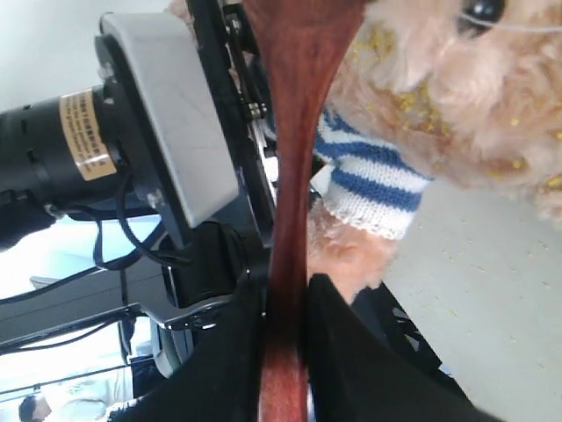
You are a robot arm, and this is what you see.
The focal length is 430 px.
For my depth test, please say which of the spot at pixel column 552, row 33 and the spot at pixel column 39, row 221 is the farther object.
Looking at the spot at pixel column 552, row 33 and the spot at pixel column 39, row 221, the one further back is the spot at pixel column 39, row 221.
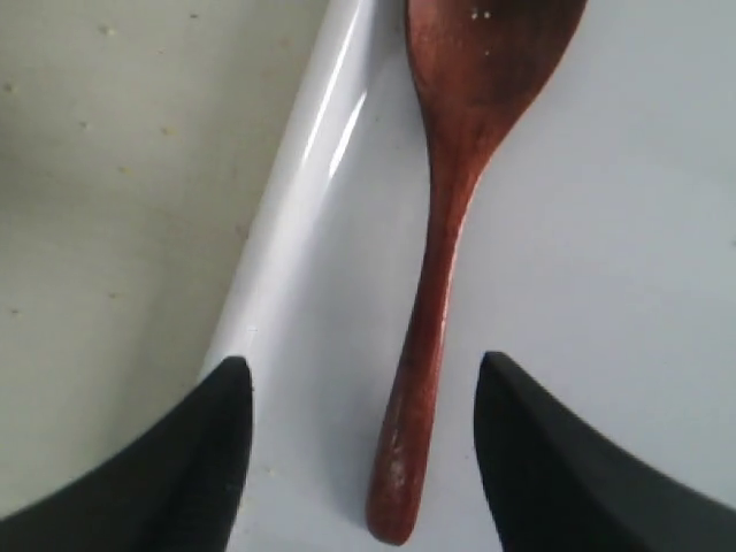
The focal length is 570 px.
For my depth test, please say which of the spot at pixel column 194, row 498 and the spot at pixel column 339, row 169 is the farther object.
Looking at the spot at pixel column 194, row 498 and the spot at pixel column 339, row 169, the one further back is the spot at pixel column 339, row 169.
